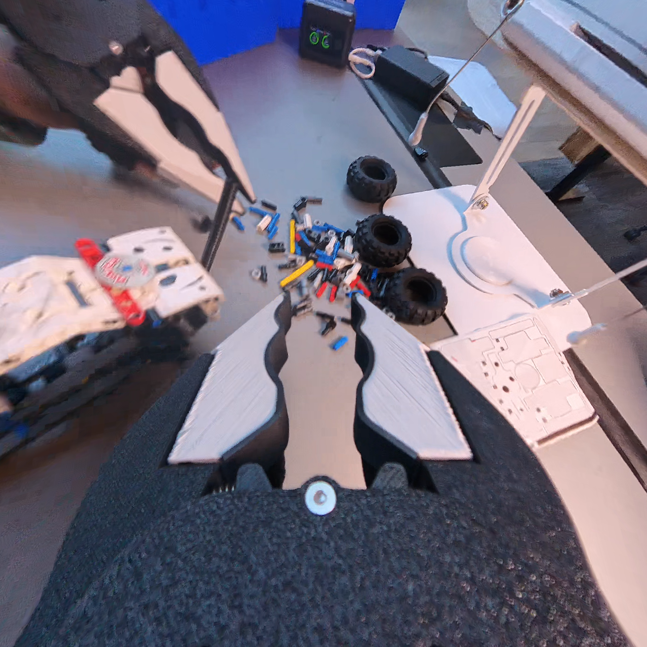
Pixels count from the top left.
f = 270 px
Prompt: Tell me the distance between pixel [286, 77] and pixel [62, 533]. Answer in mm. Format: JSON
Response: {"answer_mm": 526}

Prompt: Tell me the distance between pixel [626, 290] and pixel [421, 312]. Answer in mm. Format: JSON
Response: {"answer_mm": 307}

Prompt: Tell me the distance between pixel [140, 246] and pixel [324, 60]. Answer in mm. Format: JSON
Response: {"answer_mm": 455}

Prompt: Who is nearer to the camera, pixel [62, 533] or pixel [626, 290]? Format: JSON
Response: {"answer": "pixel [62, 533]"}

Prompt: Please tell me the depth of pixel [286, 77] as seen from the camera. Answer in mm. Format: JSON
Response: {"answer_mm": 383}

Prompt: Between pixel [421, 312] and pixel [140, 246], which is nearer the lens? Format: JSON
Response: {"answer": "pixel [140, 246]"}

Prompt: Pixel [406, 343] vs pixel [324, 60]: is the first one farther from the camera? Format: JSON
Response: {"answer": false}

